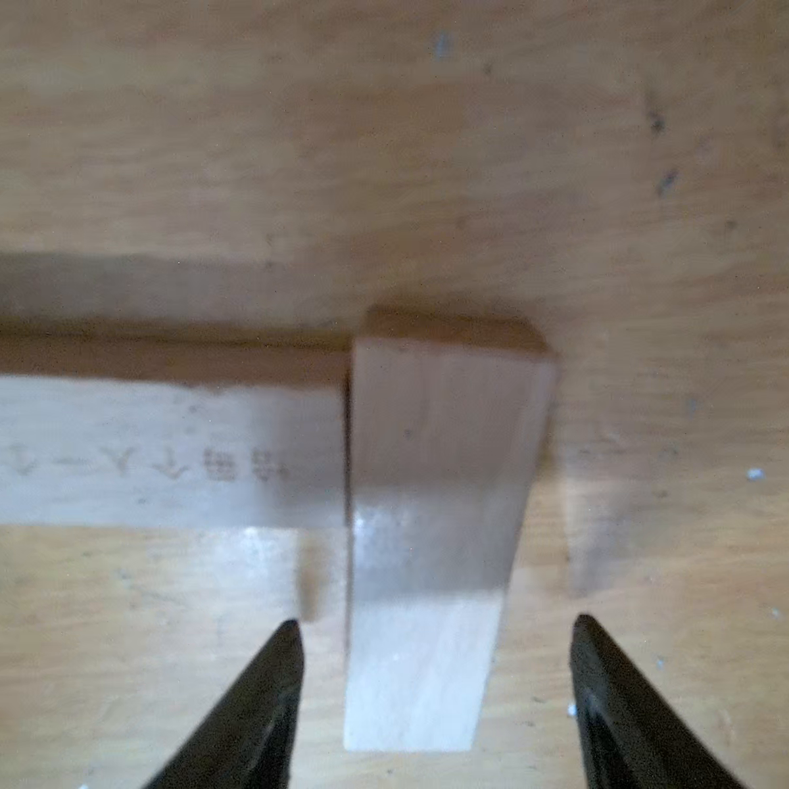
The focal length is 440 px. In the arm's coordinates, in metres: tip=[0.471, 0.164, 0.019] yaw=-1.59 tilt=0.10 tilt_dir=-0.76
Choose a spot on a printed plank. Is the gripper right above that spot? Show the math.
Printed plank: pixel (74, 445)
Where the gripper would land: (426, 643)
Error right in the picture ≈ -0.053 m
Error up in the picture ≈ 0.051 m
Picture right, in the arm's axes = (cos(yaw), sin(yaw)) = (cos(-1.59), sin(-1.59)) = (-0.019, -1.000)
Picture up, in the arm's axes = (-sin(yaw), cos(yaw)) = (1.000, -0.019)
Move = error right × picture right + error up × picture up = -0.053 × (-0.019, -1.000) + 0.051 × (1.000, -0.019) = (0.052, 0.052) m
Goal = tip + move = (0.471, 0.164) + (0.052, 0.052) = (0.523, 0.216) m
Length of the move = √(0.052² + 0.052²) = 0.074 m
Lined up (within 0.02 m)? 0.074 ≥ 0.02, so no
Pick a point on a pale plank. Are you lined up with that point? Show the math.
Pale plank: pixel (436, 519)
Where the gripper would land: (426, 643)
Error right in the picture ≈ 0.000 m
Error up in the picture ≈ 0.038 m
Picture right, in the arm's axes = (cos(yaw), sin(yaw)) = (cos(-1.59), sin(-1.59)) = (-0.019, -1.000)
Picture up, in the arm's axes = (-sin(yaw), cos(yaw)) = (1.000, -0.019)
Move = error right × picture right + error up × picture up = 0.000 × (-0.019, -1.000) + 0.038 × (1.000, -0.019) = (0.038, -0.001) m
Goal = tip + move = (0.471, 0.164) + (0.038, -0.001) = (0.509, 0.163) m
Length of the move = √(0.038² + (-0.001)²) = 0.038 m
Lined up (within 0.02 m)? 0.038 ≥ 0.02, so no
